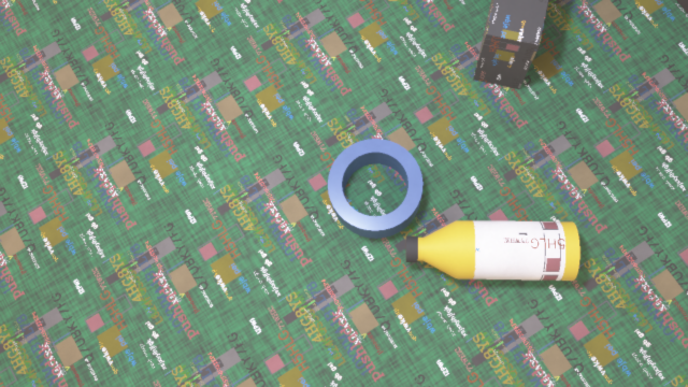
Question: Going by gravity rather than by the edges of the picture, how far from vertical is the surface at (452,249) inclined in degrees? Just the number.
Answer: 60

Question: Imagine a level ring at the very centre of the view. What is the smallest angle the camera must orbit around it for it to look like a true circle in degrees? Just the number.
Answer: 15

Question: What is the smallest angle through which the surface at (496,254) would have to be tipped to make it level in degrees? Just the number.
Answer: 18

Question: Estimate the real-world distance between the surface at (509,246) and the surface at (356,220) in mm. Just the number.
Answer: 170

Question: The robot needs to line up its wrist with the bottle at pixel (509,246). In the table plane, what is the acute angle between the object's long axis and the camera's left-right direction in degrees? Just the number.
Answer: 1

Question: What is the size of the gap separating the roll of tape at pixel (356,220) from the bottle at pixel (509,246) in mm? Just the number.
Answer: 13

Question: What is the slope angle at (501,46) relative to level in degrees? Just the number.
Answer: 90

